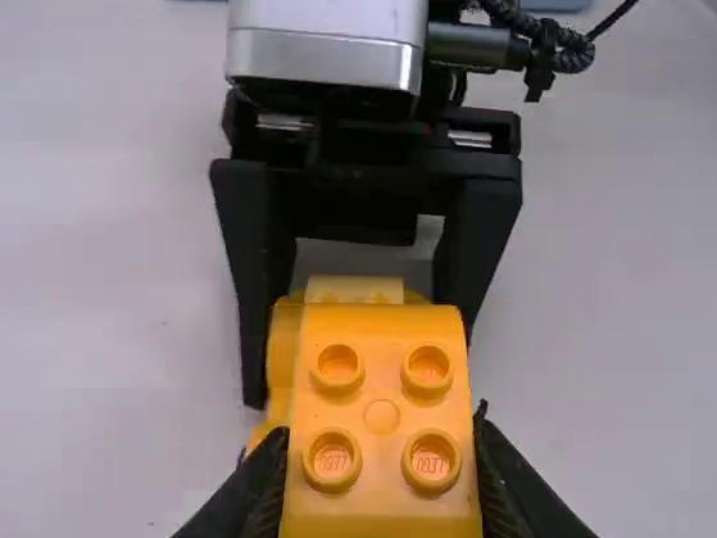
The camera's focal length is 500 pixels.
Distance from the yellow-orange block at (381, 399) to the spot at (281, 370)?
60 mm.
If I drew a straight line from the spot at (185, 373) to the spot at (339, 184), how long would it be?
94 mm.
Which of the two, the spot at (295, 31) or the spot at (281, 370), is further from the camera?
The spot at (281, 370).
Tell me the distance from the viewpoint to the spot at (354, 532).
80 mm.
